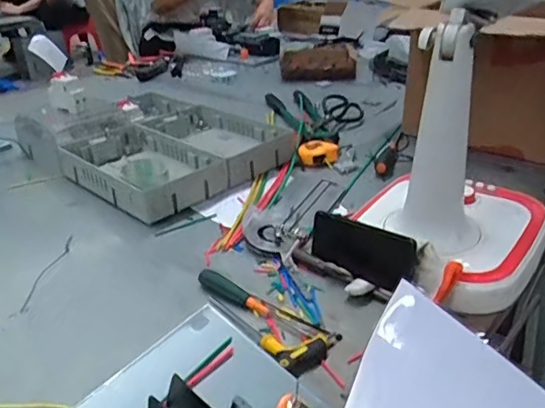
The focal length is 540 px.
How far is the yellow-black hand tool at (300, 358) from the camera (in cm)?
60.5
